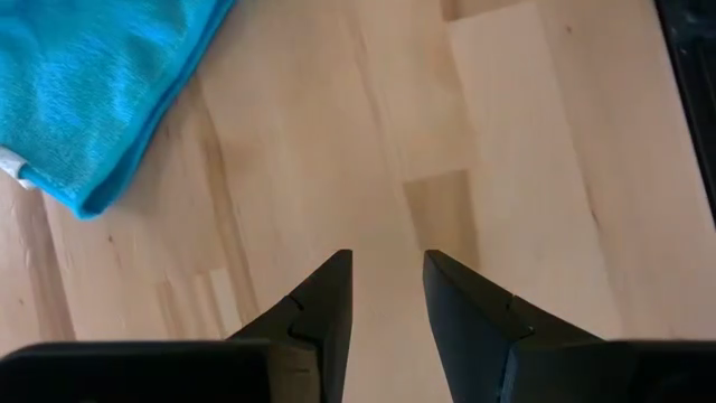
What left/right and up/down correction puts the towel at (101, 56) dead ahead of the jaws?
Options: 5.6 inches left, 2.5 inches down | 5.6 inches right, 2.5 inches up | 5.6 inches right, 2.5 inches down | 5.6 inches left, 2.5 inches up
5.6 inches left, 2.5 inches up
How far are the fingers' ends from the white care tag?
Options: 2.7 inches | 4.7 inches | 1.6 inches | 8.0 inches
8.0 inches
What's the forward offset of the towel from the fingertips along the tool axis?
Options: 3.9 inches | 8.3 inches
3.9 inches
